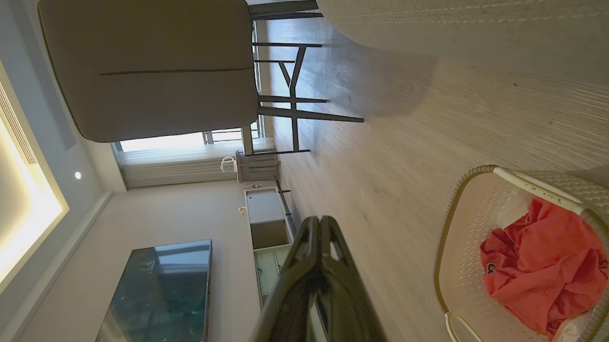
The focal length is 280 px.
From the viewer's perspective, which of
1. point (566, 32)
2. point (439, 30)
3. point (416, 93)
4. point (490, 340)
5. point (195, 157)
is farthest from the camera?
point (195, 157)

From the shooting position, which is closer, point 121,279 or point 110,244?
point 121,279

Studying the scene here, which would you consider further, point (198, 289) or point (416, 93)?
point (198, 289)

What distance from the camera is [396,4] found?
22.3 cm

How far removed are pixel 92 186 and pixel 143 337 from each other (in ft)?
7.598

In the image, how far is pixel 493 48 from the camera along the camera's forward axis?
17.3 cm

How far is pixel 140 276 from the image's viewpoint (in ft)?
7.682

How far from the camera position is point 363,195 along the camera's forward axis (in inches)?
46.77

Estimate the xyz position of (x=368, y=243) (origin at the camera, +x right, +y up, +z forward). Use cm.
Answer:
(27.8, -31.1, 117.8)

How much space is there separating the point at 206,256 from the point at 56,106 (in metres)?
2.279

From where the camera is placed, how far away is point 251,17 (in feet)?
2.974

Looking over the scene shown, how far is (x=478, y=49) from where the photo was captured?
0.188 m

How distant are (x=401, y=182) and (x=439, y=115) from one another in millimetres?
266

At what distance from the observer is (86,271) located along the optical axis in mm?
2473

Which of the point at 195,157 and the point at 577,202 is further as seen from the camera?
the point at 195,157

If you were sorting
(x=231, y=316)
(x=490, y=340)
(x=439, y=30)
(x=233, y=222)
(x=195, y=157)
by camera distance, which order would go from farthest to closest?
1. (x=195, y=157)
2. (x=233, y=222)
3. (x=231, y=316)
4. (x=490, y=340)
5. (x=439, y=30)

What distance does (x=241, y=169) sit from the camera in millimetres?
3399

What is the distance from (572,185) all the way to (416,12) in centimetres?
31.4

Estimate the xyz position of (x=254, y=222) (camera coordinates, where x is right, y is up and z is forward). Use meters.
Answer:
(-0.438, -0.456, 2.452)

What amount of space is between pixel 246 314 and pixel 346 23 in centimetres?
216.1

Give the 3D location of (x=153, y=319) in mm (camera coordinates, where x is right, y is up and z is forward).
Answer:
(-1075, -1061, 1979)

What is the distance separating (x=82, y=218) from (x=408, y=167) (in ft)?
12.059

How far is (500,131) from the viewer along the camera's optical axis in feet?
1.644
